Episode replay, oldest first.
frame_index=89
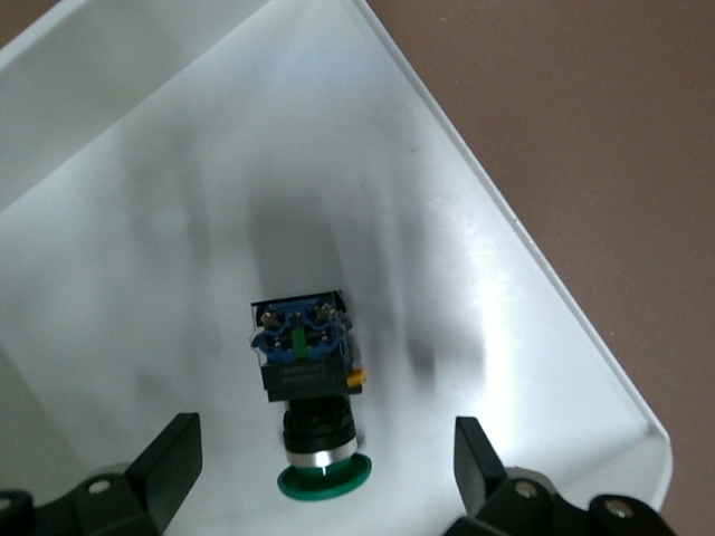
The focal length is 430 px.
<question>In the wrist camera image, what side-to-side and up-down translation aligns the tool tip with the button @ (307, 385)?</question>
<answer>left by 0.9 cm, then up by 1.5 cm</answer>
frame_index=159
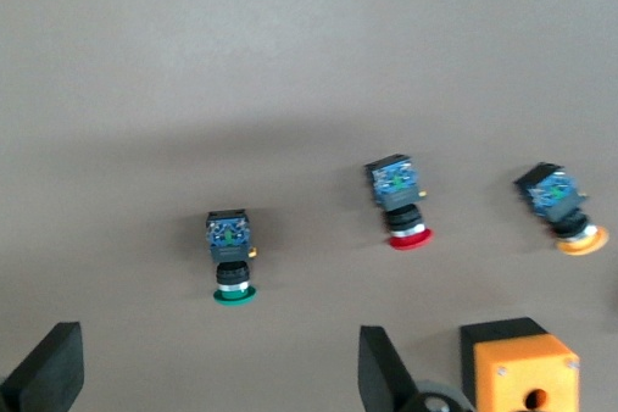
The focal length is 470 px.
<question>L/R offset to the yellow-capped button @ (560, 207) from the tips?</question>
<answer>right by 27.5 cm</answer>
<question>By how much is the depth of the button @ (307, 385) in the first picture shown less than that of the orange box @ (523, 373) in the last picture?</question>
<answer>22.8 cm</answer>
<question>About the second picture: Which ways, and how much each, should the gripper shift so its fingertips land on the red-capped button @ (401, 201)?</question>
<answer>right by 13.4 cm, then up by 0.4 cm, then forward by 23.0 cm</answer>
